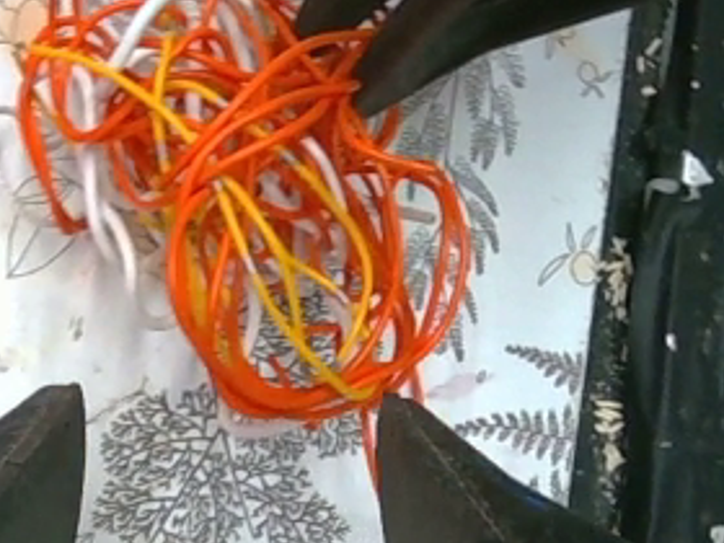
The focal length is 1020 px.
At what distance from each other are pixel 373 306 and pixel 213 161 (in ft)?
0.143

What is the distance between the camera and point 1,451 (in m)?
0.110

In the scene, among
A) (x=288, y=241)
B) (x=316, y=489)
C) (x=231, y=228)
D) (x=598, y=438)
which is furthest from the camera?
(x=598, y=438)

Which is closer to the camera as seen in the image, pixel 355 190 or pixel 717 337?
pixel 355 190

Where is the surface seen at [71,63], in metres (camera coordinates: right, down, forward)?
(-0.058, -0.042, 0.199)

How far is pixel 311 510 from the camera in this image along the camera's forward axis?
235 millimetres

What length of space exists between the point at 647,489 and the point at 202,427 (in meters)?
0.122

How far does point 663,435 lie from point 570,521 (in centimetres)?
18.9

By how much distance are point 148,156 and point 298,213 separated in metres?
0.034

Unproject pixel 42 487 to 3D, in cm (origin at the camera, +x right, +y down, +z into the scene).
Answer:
(-3.8, 2.6, 11.6)

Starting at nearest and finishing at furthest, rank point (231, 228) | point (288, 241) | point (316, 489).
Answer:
point (231, 228) < point (288, 241) < point (316, 489)

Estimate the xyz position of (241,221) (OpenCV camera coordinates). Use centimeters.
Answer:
(-2.3, -0.9, 18.9)

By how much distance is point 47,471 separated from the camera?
11.8 cm

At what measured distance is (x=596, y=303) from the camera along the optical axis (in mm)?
269

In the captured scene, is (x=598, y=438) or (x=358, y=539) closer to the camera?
(x=358, y=539)

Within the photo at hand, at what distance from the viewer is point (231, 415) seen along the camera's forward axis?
0.231m

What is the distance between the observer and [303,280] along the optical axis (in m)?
0.204

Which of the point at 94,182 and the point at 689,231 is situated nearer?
the point at 94,182

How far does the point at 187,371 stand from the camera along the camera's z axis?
22.9 cm

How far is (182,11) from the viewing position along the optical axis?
0.674ft

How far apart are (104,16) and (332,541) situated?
0.424 feet

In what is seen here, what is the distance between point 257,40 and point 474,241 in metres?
0.083

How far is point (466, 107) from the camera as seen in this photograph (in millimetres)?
262
